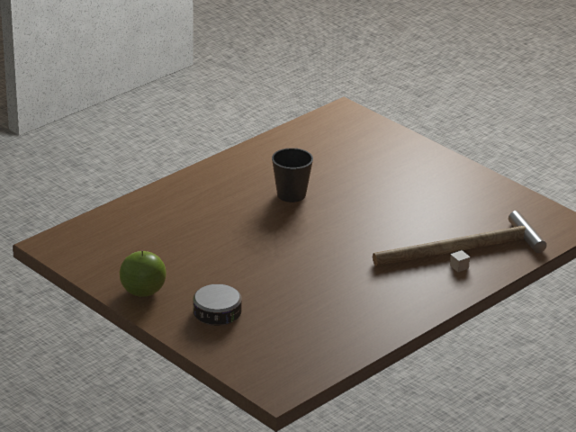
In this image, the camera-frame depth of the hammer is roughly 3.5 m.
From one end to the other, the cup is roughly 0.1 m.
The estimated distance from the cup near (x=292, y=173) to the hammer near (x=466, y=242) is 0.4 m.
